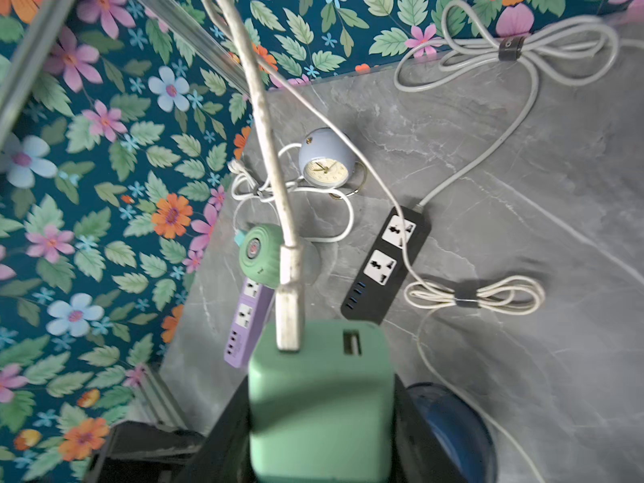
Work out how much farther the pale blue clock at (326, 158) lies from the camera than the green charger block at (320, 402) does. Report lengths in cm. That's about 31.6 cm.
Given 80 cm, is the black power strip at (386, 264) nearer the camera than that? Yes
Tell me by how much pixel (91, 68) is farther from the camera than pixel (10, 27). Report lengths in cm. Approximately 8.4 cm.
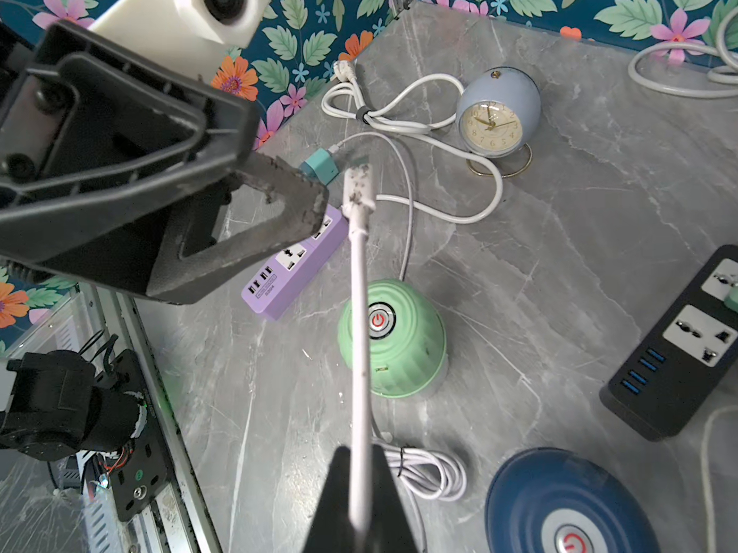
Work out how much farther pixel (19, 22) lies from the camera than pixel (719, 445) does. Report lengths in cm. That's about 12.7 cm.
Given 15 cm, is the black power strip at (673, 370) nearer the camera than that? No
